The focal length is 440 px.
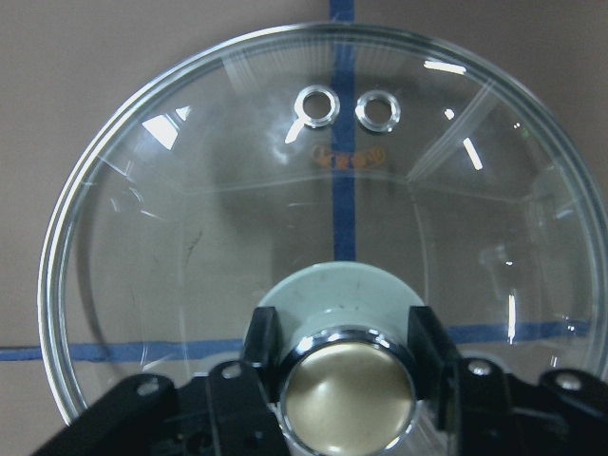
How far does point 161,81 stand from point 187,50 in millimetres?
18

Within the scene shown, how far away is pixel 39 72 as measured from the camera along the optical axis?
0.669 ft

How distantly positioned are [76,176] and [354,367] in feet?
0.542

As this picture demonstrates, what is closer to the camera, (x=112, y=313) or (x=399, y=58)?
(x=399, y=58)

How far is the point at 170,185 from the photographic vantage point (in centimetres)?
21.7

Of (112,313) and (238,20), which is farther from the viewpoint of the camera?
(112,313)

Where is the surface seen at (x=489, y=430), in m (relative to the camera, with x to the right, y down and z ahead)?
(0.032, 0.037, 0.080)

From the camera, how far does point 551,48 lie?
0.205 meters

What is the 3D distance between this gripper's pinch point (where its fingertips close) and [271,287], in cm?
7.7

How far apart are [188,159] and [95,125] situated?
4.5 centimetres

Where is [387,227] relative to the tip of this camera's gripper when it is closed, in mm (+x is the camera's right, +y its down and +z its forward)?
(26, -38, 64)

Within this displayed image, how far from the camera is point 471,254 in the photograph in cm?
22.8

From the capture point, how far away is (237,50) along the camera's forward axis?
7.96 inches

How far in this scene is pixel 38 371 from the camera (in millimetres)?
240

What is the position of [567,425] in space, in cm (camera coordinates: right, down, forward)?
(5.3, 4.1, 9.2)

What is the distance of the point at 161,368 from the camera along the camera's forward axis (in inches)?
9.37

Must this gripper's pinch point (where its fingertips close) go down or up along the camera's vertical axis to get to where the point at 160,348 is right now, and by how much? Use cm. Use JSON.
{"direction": "down", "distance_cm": 2.6}

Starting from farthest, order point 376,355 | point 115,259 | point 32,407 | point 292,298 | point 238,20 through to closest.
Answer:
point 32,407 → point 115,259 → point 238,20 → point 292,298 → point 376,355

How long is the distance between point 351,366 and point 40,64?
0.638 feet

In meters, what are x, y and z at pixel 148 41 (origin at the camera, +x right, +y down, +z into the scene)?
(-0.074, -0.084, 0.201)

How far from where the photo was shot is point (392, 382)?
0.401 ft

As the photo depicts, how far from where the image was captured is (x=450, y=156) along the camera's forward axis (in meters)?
0.212

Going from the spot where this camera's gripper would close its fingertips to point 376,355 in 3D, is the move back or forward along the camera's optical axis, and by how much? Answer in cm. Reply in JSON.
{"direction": "back", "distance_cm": 3.8}

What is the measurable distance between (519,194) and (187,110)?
0.164 meters

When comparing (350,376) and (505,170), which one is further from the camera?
(505,170)

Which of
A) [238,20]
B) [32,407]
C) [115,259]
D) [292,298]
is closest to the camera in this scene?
[292,298]

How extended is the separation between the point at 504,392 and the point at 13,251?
232 mm
